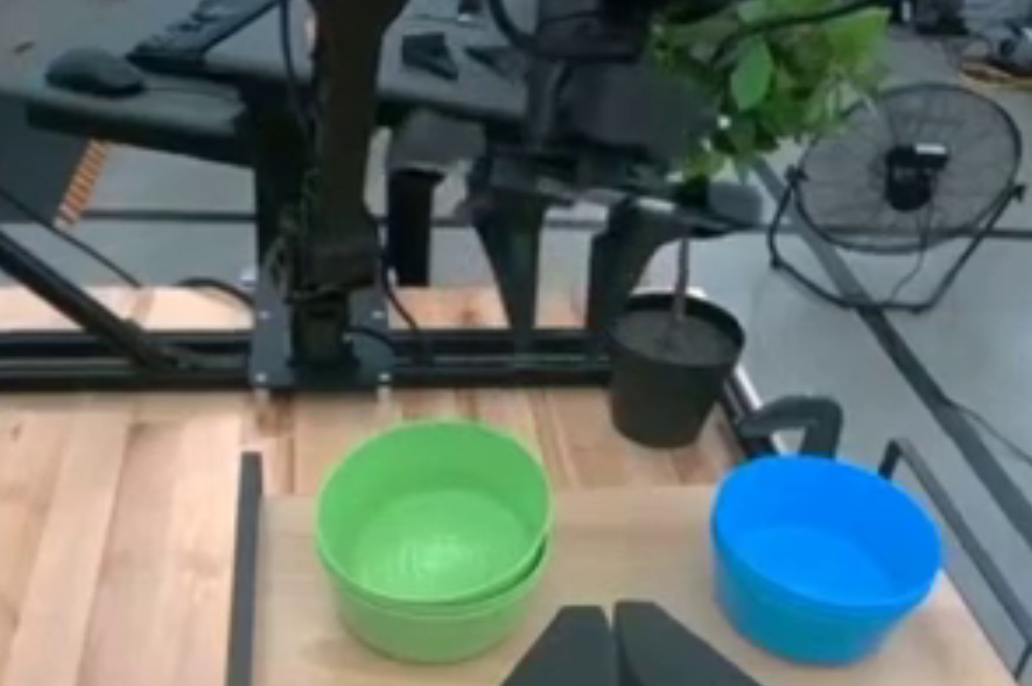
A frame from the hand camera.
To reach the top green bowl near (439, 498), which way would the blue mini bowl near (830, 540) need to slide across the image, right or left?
left
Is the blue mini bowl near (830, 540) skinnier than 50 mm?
no
